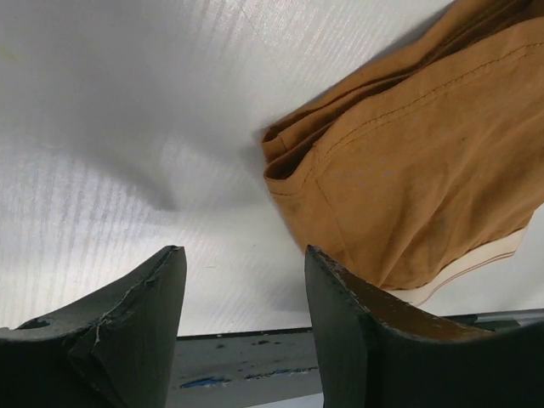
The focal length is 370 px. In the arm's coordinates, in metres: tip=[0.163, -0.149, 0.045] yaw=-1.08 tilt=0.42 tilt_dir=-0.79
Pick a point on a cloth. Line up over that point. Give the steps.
Cloth: at (427, 144)
Spot straight below the gripper: (220, 207)
Gap right in the picture ~ 0.102 m
Gap up in the picture ~ 0.016 m
Picture right, in the arm's axes = (cos(yaw), sin(yaw)) = (cos(-1.08), sin(-1.08)) = (0.471, -0.882)
Picture up, in the arm's axes = (-sin(yaw), cos(yaw)) = (0.882, 0.471)
Move = gap right * picture right + gap up * picture up = 0.102 * (0.471, -0.882) + 0.016 * (0.882, 0.471) = (0.062, -0.082) m
Target = tip + move = (0.163, -0.149) + (0.062, -0.082) = (0.225, -0.231) m
Distance to move = sqrt(0.062**2 + (-0.082)**2) = 0.103 m
Lined up already (within 0.02 m)? 0.103 >= 0.02, so no
